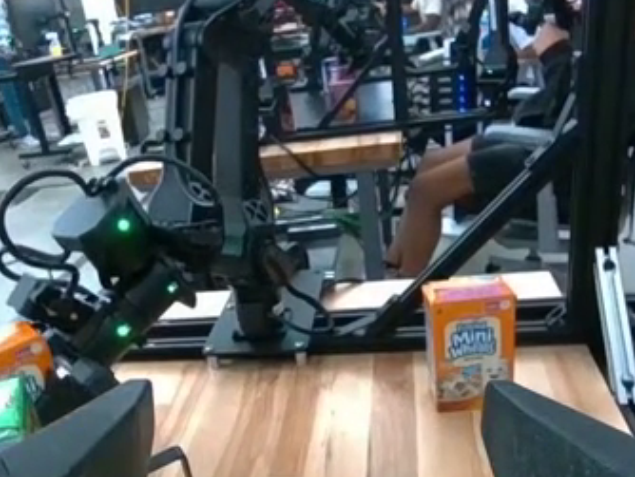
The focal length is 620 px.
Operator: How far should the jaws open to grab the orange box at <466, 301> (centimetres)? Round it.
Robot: 8
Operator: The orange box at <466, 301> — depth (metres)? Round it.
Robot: 0.55
